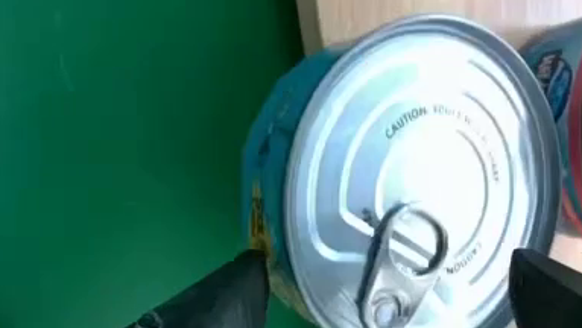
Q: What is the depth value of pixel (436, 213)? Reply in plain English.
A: Along the camera's viewing axis, pixel (436, 213) is 11.6 cm out.
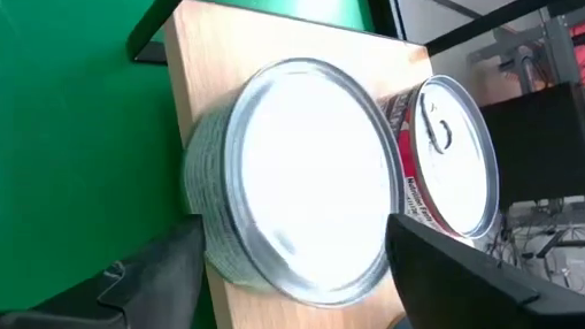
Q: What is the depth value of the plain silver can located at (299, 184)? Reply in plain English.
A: Along the camera's viewing axis, the plain silver can located at (299, 184) is 12.2 cm out.
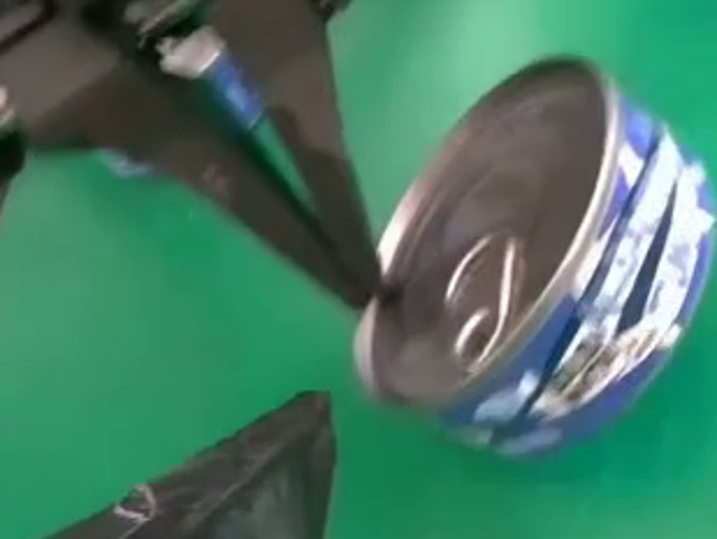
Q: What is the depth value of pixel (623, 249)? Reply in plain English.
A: Along the camera's viewing axis, pixel (623, 249) is 13.6 cm out.
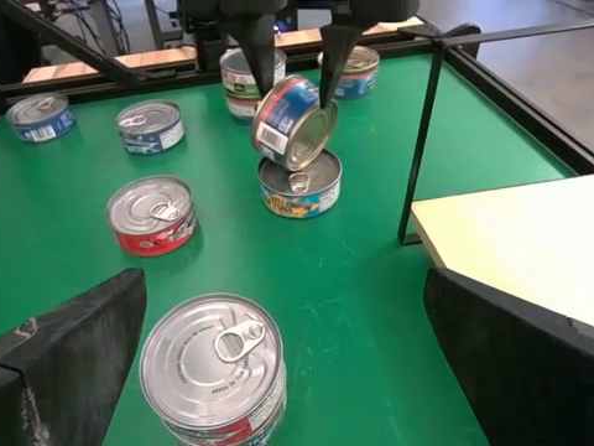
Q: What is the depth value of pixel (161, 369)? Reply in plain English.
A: Along the camera's viewing axis, pixel (161, 369) is 23.0 cm out.
